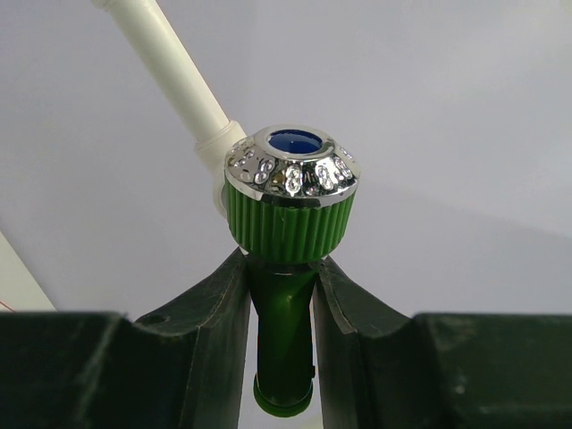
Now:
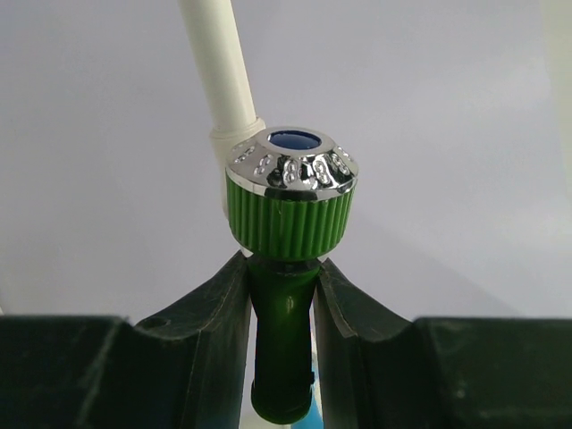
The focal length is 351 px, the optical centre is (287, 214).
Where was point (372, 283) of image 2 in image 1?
[423, 257]
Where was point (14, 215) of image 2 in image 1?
[82, 277]
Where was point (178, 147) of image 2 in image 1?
[200, 179]
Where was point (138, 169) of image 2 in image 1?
[172, 208]
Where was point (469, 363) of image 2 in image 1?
on the gripper
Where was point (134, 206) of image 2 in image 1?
[177, 242]
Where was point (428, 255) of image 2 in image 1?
[474, 213]
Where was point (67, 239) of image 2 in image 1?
[128, 286]
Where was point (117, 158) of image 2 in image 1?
[151, 204]
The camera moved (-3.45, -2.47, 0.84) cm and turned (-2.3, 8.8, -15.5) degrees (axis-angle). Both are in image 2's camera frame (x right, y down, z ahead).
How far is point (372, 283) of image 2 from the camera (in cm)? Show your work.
In image 1: (423, 257)
Lens distortion: small
With the camera's turn undone = (423, 257) rotated by (2.3, -8.8, 15.5) degrees = (351, 267)
Disparity in x = 351 - 372 = -21 px
Pixels from centre = 351 - 287 = 64 px
Depth = (focal length * move right - pixels from centre * move ahead) / disparity = (351 * (-3.45) - 64 * 0.84) / (-21) = (-1210.95 - 53.76) / (-21) = -1264.71 / (-21) = 60.2 cm
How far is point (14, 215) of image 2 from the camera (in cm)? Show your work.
In image 1: (82, 277)
Lens distortion: small
With the camera's turn undone = (82, 277) rotated by (2.3, -8.8, 15.5) degrees = (-6, 198)
Disparity in x = -6 - 14 = -20 px
Pixels from centre = -6 - 287 = -293 px
Depth = (focal length * move right - pixels from centre * move ahead) / disparity = (351 * (-3.45) - (-293) * 0.84) / (-20) = (-1210.95 - (-246.12)) / (-20) = -964.83 / (-20) = 48.2 cm
